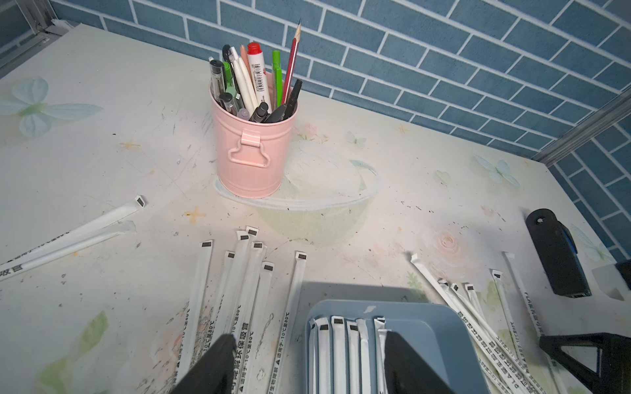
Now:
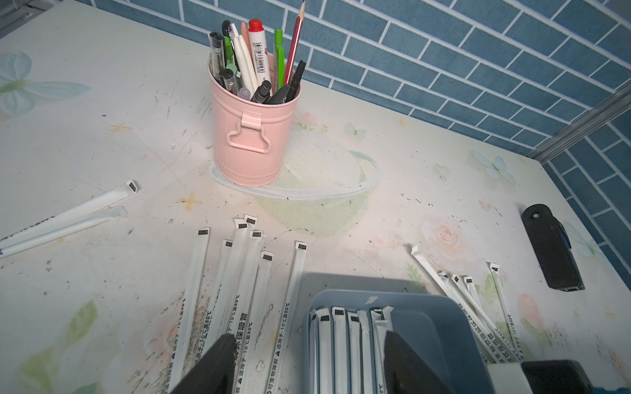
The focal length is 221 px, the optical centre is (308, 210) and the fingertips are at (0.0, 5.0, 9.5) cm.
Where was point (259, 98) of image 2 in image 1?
[257, 117]
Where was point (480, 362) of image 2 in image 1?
[480, 370]
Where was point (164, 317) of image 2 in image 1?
[170, 327]
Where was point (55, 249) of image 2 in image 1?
[69, 263]
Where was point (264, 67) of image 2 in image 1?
[263, 86]
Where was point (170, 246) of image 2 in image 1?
[175, 258]
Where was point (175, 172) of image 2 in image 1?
[180, 187]
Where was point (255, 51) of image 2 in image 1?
[254, 72]
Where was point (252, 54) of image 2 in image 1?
[252, 75]
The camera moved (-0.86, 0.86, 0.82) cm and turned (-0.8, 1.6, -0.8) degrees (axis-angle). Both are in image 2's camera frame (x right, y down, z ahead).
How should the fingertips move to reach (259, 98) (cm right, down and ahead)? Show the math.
Same point in image 1: (257, 117)
Lens distortion: small
With the camera's turn undone = (257, 117) rotated by (0.8, -1.6, 0.8) degrees = (251, 112)
Disparity in y = 112 − 98 = 14 px
Pixels from centre = 112 − 210 = -98 px
Depth = (focal length × move down − pixels from centre × move ahead) ÷ disparity = (221 × 0.86 − (-98) × 0.82) ÷ 14 = (190.06 − (-80.36)) ÷ 14 = 270.42 ÷ 14 = 19.3 cm
Right of the camera ≈ -4.3 cm
Down from the camera ≈ -9.2 cm
Offset = (right, down, depth) − fingertips = (-4.3, -9.2, 19.3) − (0.0, 5.0, 9.5) = (-4.3, -14.2, 9.8) cm
Between the fingers? no
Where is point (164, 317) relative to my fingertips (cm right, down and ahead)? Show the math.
Same point in image 1: (170, 327)
Lens distortion: small
With the camera's turn undone = (170, 327) rotated by (0.8, -1.6, 0.8) degrees = (161, 323)
Disparity in y = 323 − 317 = 6 px, too small to triangulate
Depth ≈ 19.7 cm
Right of the camera ≈ -12.8 cm
Down from the camera ≈ 8.9 cm
Offset = (right, down, depth) − fingertips = (-12.8, 8.9, 19.7) − (0.0, 5.0, 9.5) = (-12.8, 3.9, 10.2) cm
Between the fingers? no
